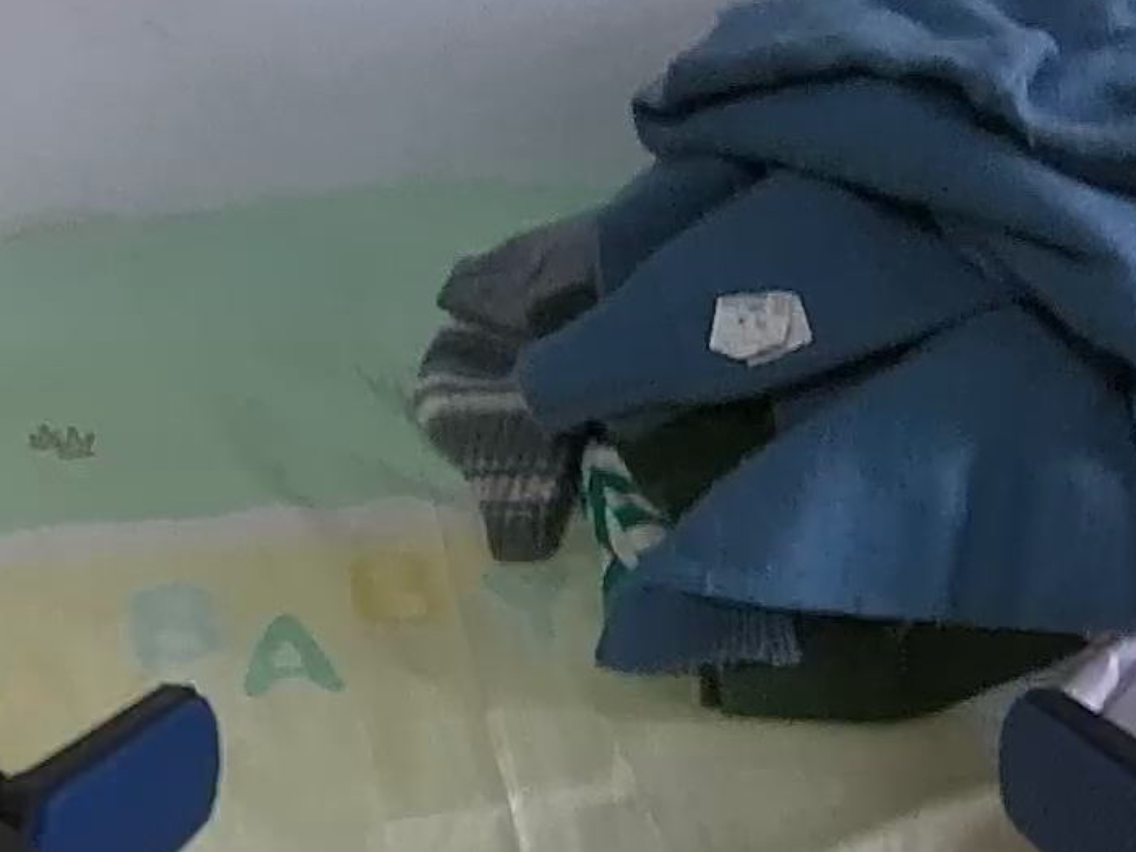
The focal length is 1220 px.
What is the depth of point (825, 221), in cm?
40.9
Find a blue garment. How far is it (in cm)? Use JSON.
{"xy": [1057, 232], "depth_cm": 36.1}
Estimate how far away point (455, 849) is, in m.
0.345
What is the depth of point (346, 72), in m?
0.555
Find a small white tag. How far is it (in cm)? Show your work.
Position in the image: (760, 328)
Edge pixels: (711, 328), (810, 328)
Apparent size = 810 - 711 = 99 px
True size ≈ 3.3 cm
Distance = focal length · true size / apparent size = 1220 · 3.3 / 99 = 40.7 cm
